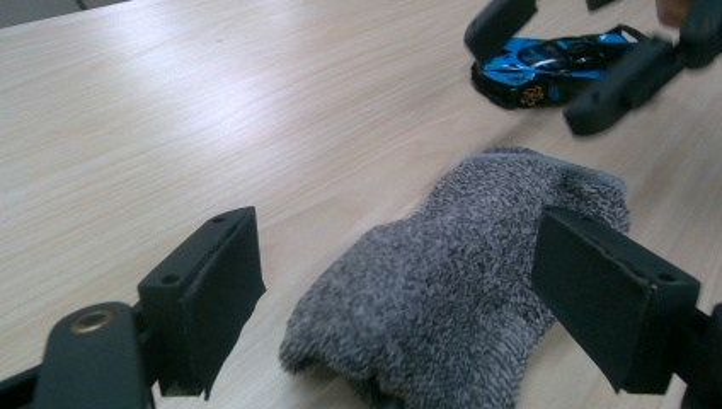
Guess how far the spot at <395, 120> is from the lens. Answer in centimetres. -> 26.8 centimetres
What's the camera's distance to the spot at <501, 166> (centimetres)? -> 18.3 centimetres
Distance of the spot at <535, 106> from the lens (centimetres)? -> 29.0 centimetres
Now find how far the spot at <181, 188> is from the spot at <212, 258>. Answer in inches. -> 6.5 inches
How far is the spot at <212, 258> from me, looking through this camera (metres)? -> 0.069 metres
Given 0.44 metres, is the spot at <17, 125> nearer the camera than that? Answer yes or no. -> Yes
